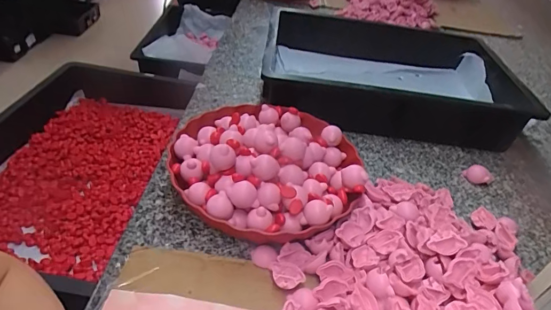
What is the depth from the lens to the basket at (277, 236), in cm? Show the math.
Opposite edges: (166, 165), (364, 165)
Actual size parallel to the image plane ≈ 25.3 cm
Size in the image = 364 - 166 = 198 px
Focal length ≈ 390 px
Distance from the camera = focal length × actual size / size in the image = 390 × 25.3 / 198 = 49.8 cm
